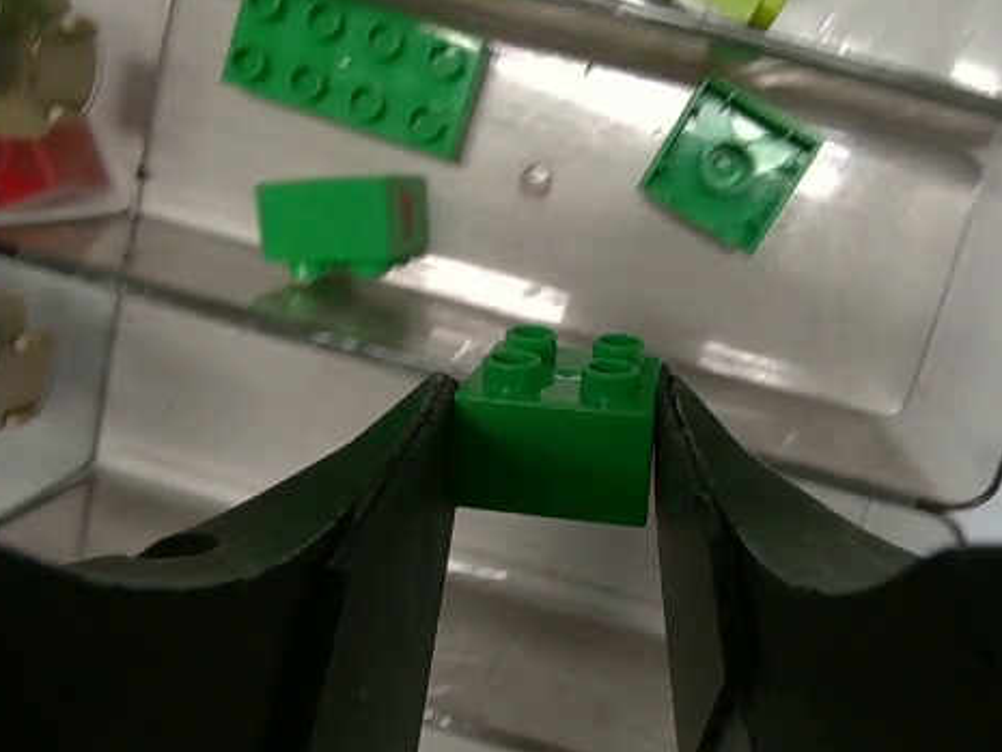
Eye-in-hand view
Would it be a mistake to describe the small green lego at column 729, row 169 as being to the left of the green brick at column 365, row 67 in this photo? yes
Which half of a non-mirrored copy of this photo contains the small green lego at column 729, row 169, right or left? right
